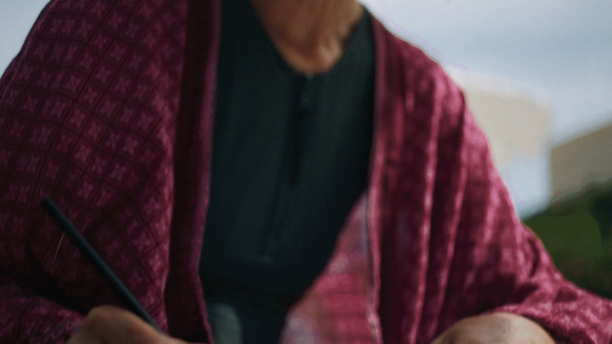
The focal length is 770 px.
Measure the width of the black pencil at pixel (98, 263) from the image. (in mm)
7 millimetres.
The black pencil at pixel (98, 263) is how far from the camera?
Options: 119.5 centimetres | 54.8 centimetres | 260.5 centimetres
54.8 centimetres
